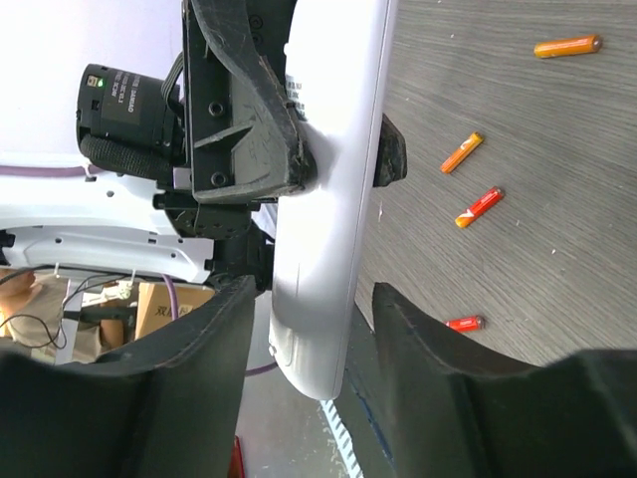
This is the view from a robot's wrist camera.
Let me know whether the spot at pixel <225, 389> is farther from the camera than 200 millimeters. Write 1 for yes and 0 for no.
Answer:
0
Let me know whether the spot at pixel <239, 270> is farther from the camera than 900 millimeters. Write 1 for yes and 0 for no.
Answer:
0
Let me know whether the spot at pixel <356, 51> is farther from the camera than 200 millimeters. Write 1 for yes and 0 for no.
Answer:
0
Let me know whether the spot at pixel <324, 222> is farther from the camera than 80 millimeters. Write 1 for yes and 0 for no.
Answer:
1
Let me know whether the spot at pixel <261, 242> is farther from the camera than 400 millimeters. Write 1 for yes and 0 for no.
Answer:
1
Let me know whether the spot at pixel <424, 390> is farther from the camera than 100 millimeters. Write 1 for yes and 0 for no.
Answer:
0
